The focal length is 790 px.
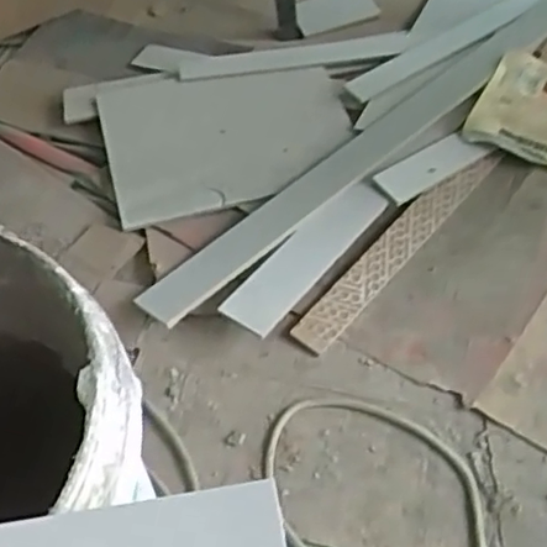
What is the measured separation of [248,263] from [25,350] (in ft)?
1.141

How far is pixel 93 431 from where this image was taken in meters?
0.412

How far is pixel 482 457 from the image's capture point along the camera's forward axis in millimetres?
778

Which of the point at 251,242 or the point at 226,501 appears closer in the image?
the point at 226,501

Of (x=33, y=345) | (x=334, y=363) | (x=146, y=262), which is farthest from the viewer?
(x=146, y=262)

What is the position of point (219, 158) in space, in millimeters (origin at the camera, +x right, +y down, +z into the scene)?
(-73, -153, 1056)

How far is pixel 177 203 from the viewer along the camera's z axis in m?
1.011

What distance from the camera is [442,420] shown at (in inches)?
31.74

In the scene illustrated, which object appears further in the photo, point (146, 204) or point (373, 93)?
point (373, 93)

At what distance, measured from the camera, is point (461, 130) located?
1.044m

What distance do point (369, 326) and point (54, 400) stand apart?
38.1 centimetres

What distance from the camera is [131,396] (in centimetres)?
46.7

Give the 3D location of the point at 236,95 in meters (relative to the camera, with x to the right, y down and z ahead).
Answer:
(-0.054, -0.258, 1.149)

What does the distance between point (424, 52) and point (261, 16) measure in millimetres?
291

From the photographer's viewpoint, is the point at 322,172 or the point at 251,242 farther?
the point at 322,172

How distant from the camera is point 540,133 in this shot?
1039mm

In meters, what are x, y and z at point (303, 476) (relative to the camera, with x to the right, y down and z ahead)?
(0.029, 0.198, 0.781)

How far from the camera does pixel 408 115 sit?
1.091 meters

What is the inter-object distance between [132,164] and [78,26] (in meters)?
0.366

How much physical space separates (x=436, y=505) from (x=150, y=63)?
0.802 m

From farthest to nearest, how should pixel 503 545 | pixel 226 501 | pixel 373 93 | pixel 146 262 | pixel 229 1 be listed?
1. pixel 229 1
2. pixel 373 93
3. pixel 146 262
4. pixel 503 545
5. pixel 226 501

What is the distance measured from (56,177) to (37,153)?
2.54 inches

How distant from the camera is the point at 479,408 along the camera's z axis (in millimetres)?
807
